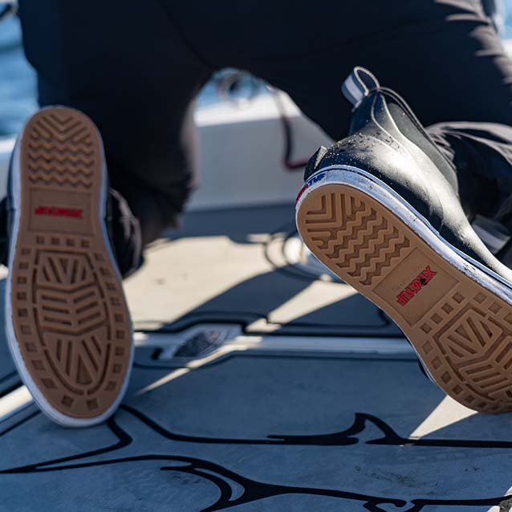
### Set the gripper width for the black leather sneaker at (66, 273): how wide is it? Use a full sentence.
The width across the black leather sneaker at (66, 273) works out to 102mm.

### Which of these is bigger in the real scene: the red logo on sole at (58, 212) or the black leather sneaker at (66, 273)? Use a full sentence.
Of the red logo on sole at (58, 212) and the black leather sneaker at (66, 273), the bigger one in real life is the black leather sneaker.

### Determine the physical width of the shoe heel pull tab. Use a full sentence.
The real width of the shoe heel pull tab is roughly 24mm.

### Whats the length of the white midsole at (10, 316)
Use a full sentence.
The estimated length of the white midsole at (10, 316) is 289mm.

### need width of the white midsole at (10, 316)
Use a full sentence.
The physical width of the white midsole at (10, 316) comes out to 106mm.

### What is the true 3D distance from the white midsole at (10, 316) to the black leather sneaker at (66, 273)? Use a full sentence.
Going straight from the white midsole at (10, 316) to the black leather sneaker at (66, 273) covers 66mm.

